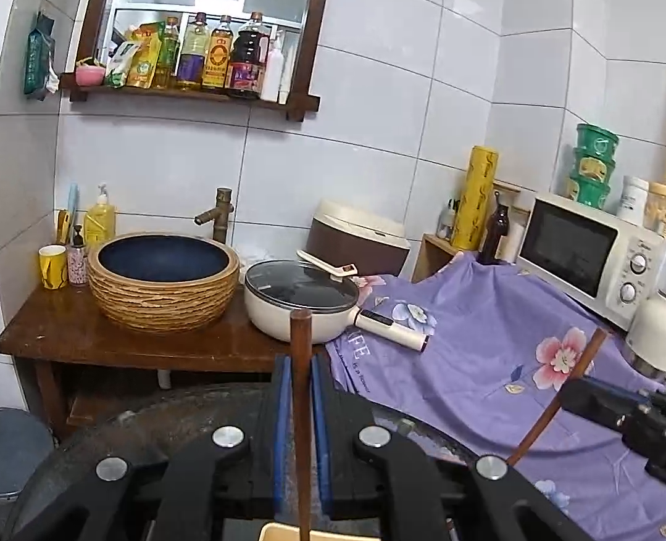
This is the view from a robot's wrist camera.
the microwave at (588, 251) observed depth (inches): 33.3
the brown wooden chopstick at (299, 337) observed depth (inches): 4.6
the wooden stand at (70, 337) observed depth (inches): 27.4
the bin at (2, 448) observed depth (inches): 22.3
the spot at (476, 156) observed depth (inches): 47.0
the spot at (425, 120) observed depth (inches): 49.4
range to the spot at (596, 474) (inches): 22.3
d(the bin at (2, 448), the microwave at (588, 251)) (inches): 61.9
